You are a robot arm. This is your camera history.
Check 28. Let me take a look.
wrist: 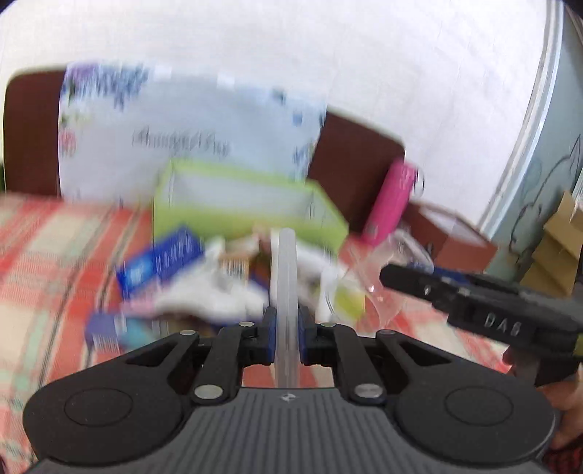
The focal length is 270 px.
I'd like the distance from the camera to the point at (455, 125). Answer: About 540 millimetres.
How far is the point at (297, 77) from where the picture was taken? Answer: About 414 millimetres.
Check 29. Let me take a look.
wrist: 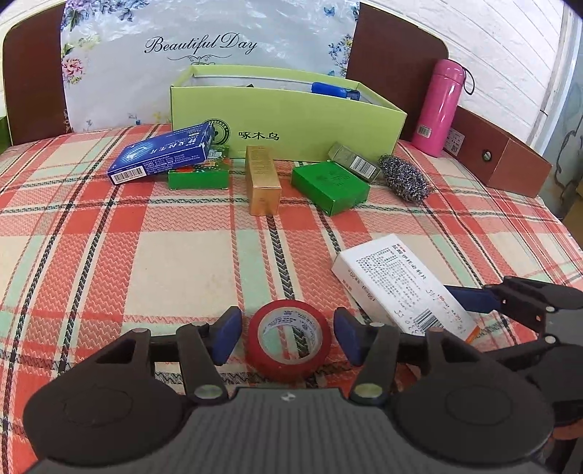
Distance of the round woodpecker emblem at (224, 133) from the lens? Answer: About 275 millimetres.
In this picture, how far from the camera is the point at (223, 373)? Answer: About 135 millimetres.
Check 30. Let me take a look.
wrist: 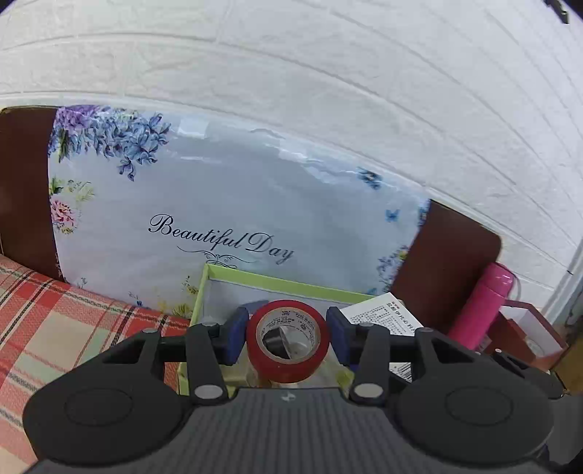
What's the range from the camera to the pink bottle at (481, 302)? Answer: About 356 millimetres.
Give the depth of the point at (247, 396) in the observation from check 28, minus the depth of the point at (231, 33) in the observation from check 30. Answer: -158 millimetres.
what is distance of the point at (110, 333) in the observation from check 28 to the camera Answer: About 215 millimetres.
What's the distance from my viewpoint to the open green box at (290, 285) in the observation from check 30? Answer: About 337 millimetres.
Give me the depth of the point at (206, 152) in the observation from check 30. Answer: About 256 millimetres.
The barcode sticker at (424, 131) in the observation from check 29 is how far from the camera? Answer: About 422 millimetres.
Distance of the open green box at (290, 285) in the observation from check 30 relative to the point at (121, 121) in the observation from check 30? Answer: About 279 millimetres.
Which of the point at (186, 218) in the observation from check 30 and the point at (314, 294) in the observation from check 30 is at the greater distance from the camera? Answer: The point at (314, 294) in the observation from check 30.
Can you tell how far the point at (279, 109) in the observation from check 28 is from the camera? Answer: About 423 millimetres.
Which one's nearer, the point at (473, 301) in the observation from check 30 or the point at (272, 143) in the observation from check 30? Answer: The point at (272, 143) in the observation from check 30.
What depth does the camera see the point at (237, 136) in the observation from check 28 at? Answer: About 432 millimetres.
